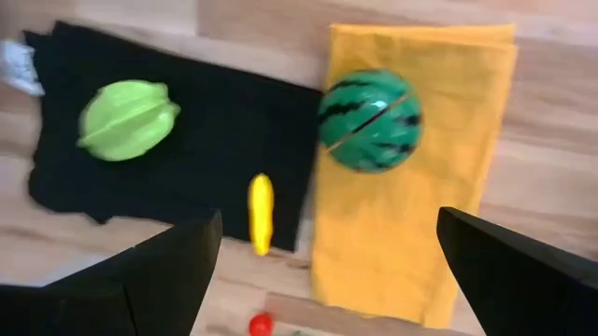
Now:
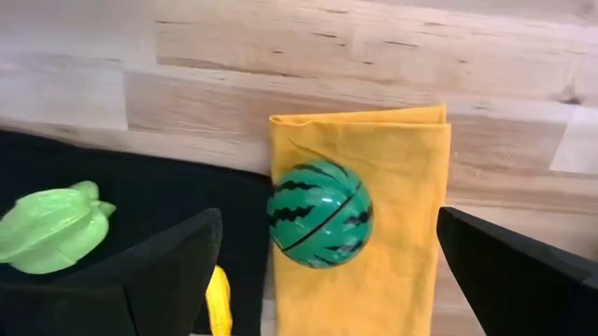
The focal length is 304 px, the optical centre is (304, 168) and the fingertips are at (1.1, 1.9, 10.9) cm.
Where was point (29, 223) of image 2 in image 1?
[109, 110]
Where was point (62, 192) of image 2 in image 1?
[135, 85]
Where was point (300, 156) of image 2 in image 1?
[354, 66]
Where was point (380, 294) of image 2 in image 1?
[416, 223]
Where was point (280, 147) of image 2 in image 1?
[336, 57]
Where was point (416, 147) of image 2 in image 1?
[475, 67]
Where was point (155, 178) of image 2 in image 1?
[217, 84]
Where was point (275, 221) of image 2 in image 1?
[324, 119]
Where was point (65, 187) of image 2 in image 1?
[139, 81]
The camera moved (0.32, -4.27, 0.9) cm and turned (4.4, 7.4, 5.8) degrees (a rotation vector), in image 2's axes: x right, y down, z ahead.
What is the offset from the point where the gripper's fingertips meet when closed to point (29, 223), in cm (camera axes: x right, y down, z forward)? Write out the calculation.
Match in image 1: (109, 110)
Lens distortion: small
Without the rotation = (109, 110) rotated by (-4.4, -7.4, -5.8) degrees = (46, 153)
Parallax in y = 153 - 223 = -70 px
Pixels from centre = 153 - 168 = -15 px
Depth = (focal length * move down - pixels from centre * move ahead) / parallax = (304 * (-4.27) - (-15) * 0.9) / (-70) = (-1298.08 - (-13.5)) / (-70) = -1284.58 / (-70) = 18.4 cm
Right of the camera: about -16.9 cm
Down from the camera: about 3.4 cm
From the fingertips = (right, down, depth) - fingertips = (-16.9, 3.4, 18.4) - (1.1, 1.9, 10.9) = (-18.0, 1.5, 7.5) cm
Between the fingers? no
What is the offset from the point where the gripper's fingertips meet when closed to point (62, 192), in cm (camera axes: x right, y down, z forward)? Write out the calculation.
Match in image 1: (135, 85)
Lens distortion: small
Without the rotation = (135, 85) rotated by (-4.4, -7.4, -5.8) degrees = (76, 124)
Parallax in y = 124 - 192 = -68 px
Pixels from centre = 124 - 168 = -44 px
Depth = (focal length * move down - pixels from centre * move ahead) / parallax = (304 * (-4.27) - (-44) * 0.9) / (-68) = (-1298.08 - (-39.6)) / (-68) = -1258.48 / (-68) = 18.5 cm
Right of the camera: about -15.0 cm
Down from the camera: about 1.5 cm
From the fingertips = (right, down, depth) - fingertips = (-15.0, 1.5, 18.5) - (1.1, 1.9, 10.9) = (-16.1, -0.4, 7.6) cm
Between the fingers? no
